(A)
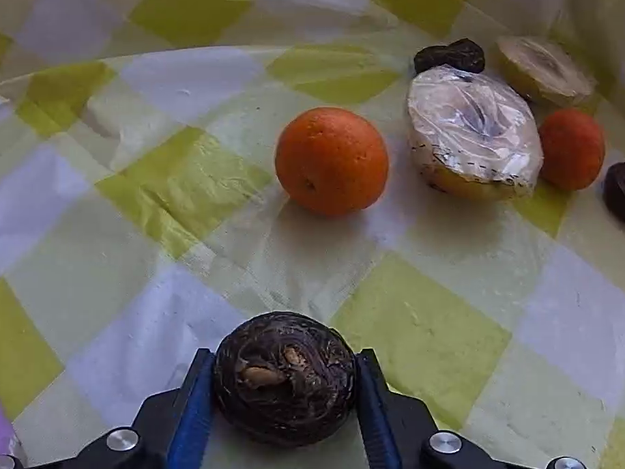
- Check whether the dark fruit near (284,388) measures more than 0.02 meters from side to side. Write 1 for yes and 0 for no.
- 1
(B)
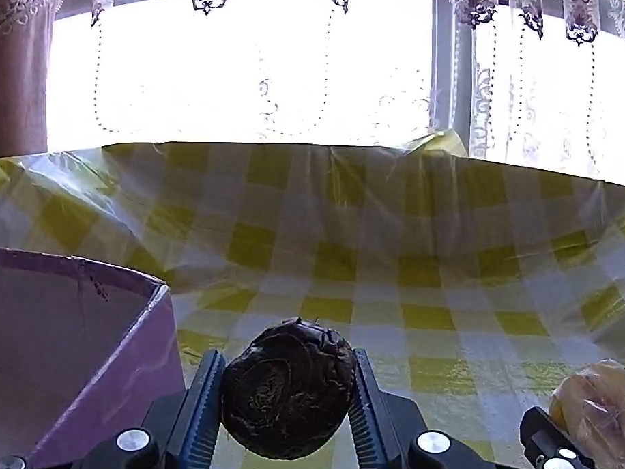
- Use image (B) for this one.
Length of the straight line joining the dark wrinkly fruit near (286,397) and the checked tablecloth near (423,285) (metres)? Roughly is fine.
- ~0.46 meters.
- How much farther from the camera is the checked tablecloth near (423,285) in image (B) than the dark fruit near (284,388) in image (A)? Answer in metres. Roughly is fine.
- 0.43 meters.
